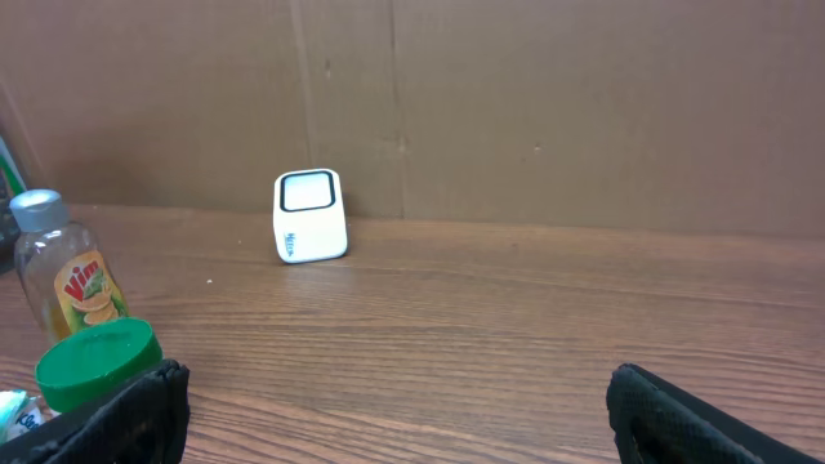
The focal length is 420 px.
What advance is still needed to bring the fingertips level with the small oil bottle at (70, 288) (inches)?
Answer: 8.3 in in the pointing direction.
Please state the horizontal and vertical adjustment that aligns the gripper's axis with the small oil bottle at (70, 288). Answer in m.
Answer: To center the small oil bottle at (70, 288) on the tool axis, the gripper moves 0.275 m to the left and 0.110 m down.
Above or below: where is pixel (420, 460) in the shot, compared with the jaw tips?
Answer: In the shot, pixel (420, 460) is below the jaw tips.
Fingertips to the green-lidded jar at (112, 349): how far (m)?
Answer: The green-lidded jar at (112, 349) is 0.269 m away.
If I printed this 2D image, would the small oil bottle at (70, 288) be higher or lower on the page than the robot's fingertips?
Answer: The small oil bottle at (70, 288) is higher in the 2D image.
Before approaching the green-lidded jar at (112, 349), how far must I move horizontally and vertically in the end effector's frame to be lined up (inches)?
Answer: Shift 7.7 in to the left and 4.5 in down.
